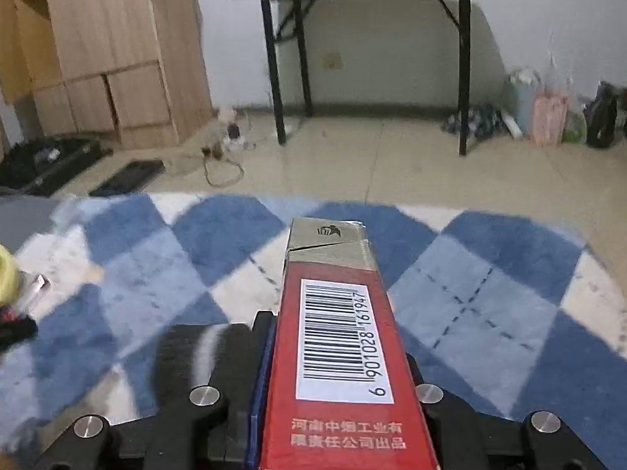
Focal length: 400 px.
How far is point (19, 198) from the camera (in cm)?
56.9
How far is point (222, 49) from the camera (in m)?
2.026
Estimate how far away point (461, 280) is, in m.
0.303
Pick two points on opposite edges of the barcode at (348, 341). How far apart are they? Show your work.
Actual span ~ 1.9 cm
Opposite edges: (299, 339), (380, 343)
Apparent span = sqrt((380 - 299)**2 + (343 - 339)**2) = 81 px
